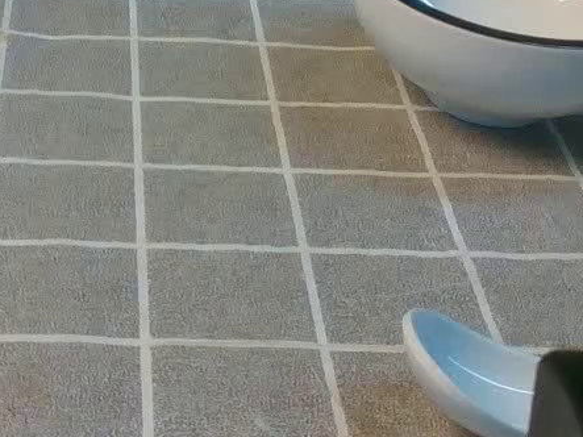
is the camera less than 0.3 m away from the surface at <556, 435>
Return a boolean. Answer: True
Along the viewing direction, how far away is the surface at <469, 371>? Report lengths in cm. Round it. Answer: 30 cm
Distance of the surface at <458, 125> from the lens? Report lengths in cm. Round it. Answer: 41 cm
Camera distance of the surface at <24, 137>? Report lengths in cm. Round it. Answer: 38 cm
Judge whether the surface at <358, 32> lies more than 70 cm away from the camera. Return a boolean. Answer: False
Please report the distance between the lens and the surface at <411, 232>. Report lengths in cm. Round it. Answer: 36 cm
